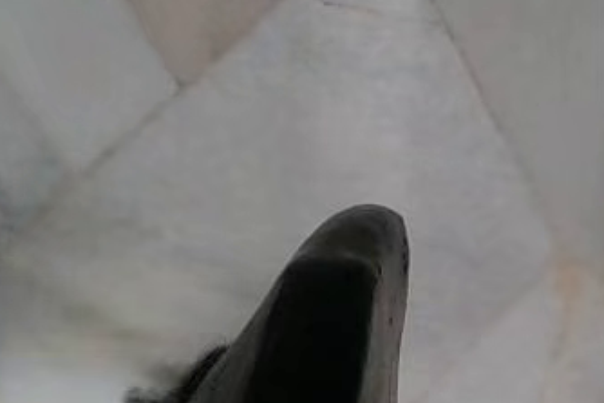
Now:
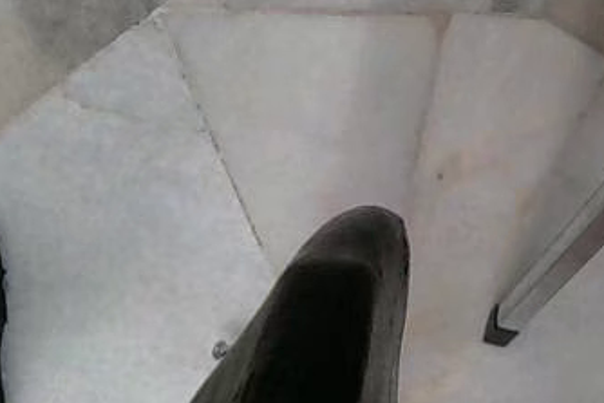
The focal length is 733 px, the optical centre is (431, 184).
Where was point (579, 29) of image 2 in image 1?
out of view
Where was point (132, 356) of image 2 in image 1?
hidden
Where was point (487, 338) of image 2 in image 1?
out of view
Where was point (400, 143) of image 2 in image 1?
out of view
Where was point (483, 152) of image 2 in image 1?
out of view
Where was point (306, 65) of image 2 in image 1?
out of view
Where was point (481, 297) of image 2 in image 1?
out of view
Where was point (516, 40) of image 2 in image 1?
out of view
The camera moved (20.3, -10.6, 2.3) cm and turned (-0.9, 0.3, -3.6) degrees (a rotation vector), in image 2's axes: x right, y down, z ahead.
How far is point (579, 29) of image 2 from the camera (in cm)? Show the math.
In image 1: out of view, so can't triangulate
Estimated depth ≈ 65.2 cm
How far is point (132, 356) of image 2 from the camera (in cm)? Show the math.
In image 1: hidden, so can't triangulate
Estimated depth ≈ 60.5 cm
